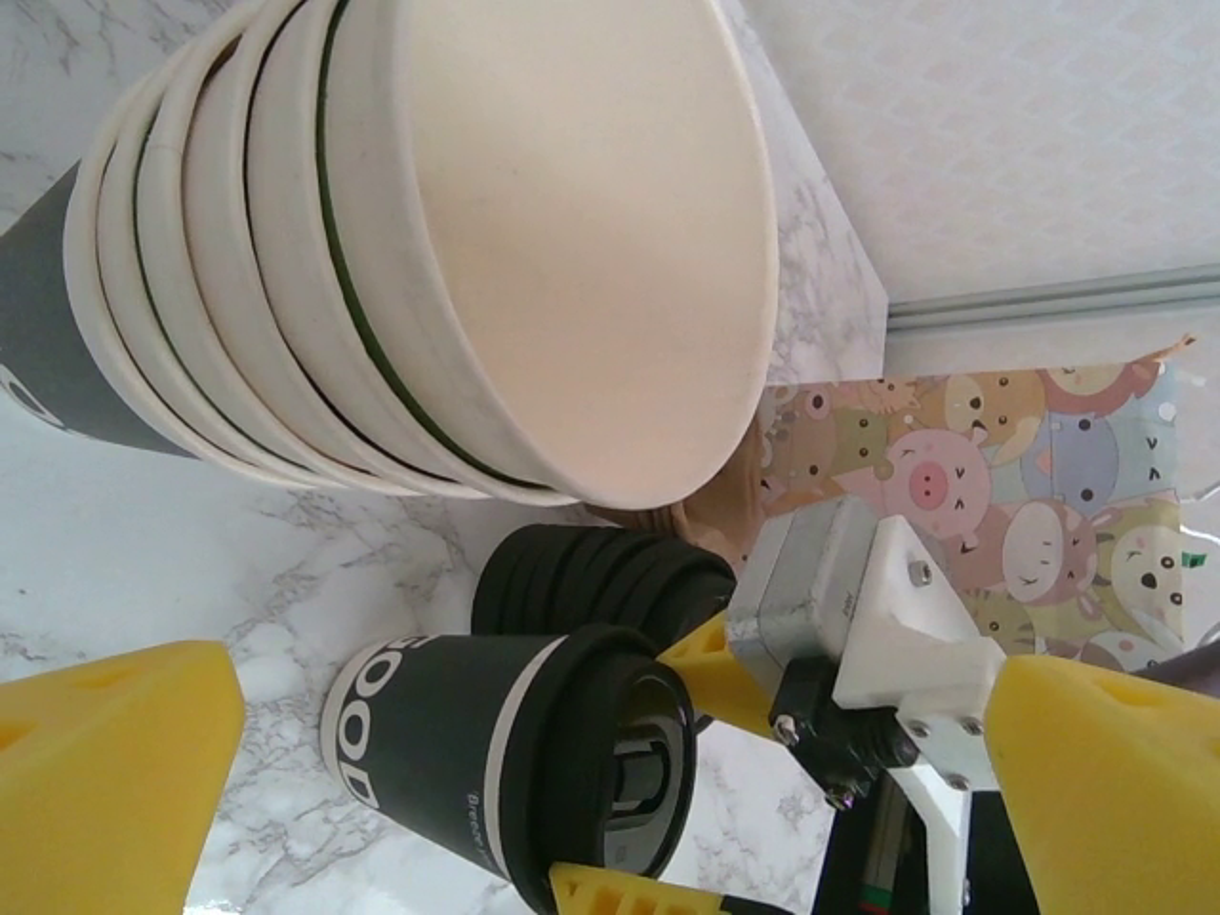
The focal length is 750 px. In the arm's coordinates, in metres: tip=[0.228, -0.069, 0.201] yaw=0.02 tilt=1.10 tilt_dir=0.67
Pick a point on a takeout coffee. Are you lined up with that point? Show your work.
Takeout coffee: pixel (448, 744)
Spot straight below the gripper: (27, 579)
Offset right in the image ≈ 0.085 m
Offset up in the image ≈ -0.052 m
Image right, in the arm's axes = (cos(yaw), sin(yaw)) = (cos(0.02), sin(0.02)) = (1.000, 0.020)
Image up, in the arm's axes = (-sin(yaw), cos(yaw)) = (-0.020, 1.000)
Move = offset right × image right + offset up × image up = 0.085 × (1.000, 0.020) + (-0.052) × (-0.020, 1.000) = (0.086, -0.050) m
Goal = tip + move = (0.228, -0.069) + (0.086, -0.050) = (0.314, -0.119) m
Distance to move = √(0.086² + (-0.050)²) = 0.099 m
Lined up (within 0.02 m)? 0.099 ≥ 0.02, so no
